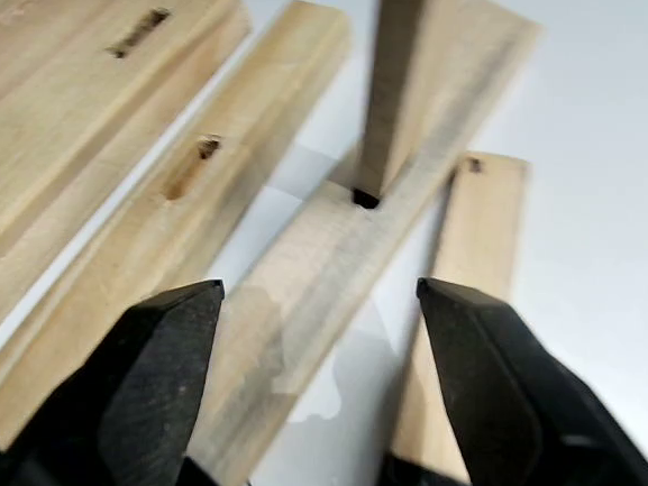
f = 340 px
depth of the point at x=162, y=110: 0.169 m.
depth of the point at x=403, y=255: 0.135 m.
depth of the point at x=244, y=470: 0.093 m.
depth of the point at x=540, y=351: 0.059 m.
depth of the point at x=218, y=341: 0.111 m.
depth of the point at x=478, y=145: 0.156 m.
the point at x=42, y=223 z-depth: 0.134 m.
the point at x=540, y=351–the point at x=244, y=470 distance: 0.083 m.
